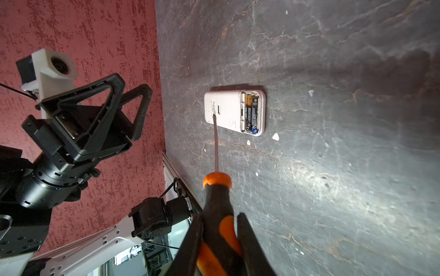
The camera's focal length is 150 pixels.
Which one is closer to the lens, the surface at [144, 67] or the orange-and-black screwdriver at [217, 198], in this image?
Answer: orange-and-black screwdriver at [217, 198]
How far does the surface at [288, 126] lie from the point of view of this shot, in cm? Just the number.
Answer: 17.1
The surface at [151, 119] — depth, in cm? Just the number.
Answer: 64.7
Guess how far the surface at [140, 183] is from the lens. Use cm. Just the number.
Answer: 68.8
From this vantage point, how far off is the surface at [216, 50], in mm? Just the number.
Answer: 261
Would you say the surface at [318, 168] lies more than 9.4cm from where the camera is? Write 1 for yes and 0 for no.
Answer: 1
